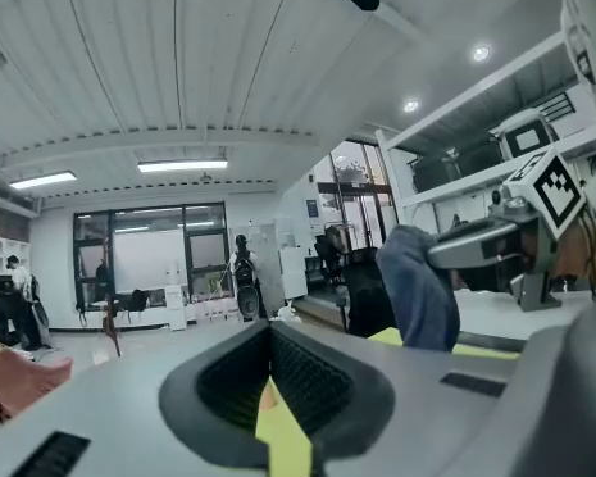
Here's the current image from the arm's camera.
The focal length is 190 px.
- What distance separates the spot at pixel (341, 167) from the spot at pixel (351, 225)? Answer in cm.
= 191.7
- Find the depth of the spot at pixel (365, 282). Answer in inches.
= 77.2
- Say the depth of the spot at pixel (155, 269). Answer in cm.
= 339.3
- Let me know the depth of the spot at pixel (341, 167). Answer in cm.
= 607.7
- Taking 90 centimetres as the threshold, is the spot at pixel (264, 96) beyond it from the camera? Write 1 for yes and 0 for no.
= 1
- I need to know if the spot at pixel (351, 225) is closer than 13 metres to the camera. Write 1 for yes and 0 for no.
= 1
